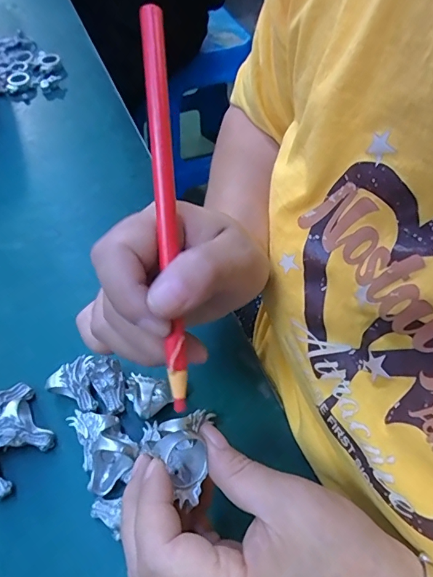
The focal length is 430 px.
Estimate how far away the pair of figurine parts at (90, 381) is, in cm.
29.6
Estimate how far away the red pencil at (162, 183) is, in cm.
18.2
